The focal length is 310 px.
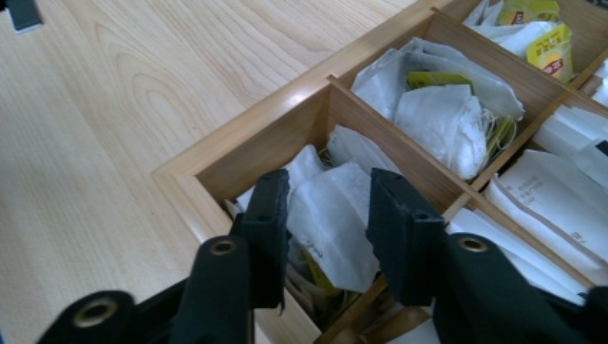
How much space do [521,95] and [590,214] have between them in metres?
0.057

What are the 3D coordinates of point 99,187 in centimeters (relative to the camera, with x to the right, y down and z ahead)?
(-12.5, 0.9, 19.0)

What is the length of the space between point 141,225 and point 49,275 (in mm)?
52

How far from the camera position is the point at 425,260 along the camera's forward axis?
7.1 cm

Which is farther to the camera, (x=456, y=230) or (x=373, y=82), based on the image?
(x=373, y=82)

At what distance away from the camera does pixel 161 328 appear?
2.39 inches

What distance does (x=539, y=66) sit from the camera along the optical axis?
158mm

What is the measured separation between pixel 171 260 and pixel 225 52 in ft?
0.527

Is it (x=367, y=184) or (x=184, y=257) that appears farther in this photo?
(x=184, y=257)

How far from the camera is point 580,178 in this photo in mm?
110

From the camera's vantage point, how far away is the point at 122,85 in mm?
229

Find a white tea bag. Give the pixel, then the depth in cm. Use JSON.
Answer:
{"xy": [333, 215], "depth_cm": 10.4}

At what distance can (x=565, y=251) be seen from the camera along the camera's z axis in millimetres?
100

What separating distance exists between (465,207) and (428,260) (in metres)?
0.043

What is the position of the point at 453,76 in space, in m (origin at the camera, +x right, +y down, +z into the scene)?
(0.068, -0.043, 0.139)

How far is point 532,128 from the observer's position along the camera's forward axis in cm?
11.9

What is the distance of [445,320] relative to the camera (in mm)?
65

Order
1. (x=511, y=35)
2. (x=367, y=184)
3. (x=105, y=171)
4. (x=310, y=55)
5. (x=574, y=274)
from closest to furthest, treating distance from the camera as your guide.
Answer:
(x=574, y=274) → (x=367, y=184) → (x=511, y=35) → (x=105, y=171) → (x=310, y=55)
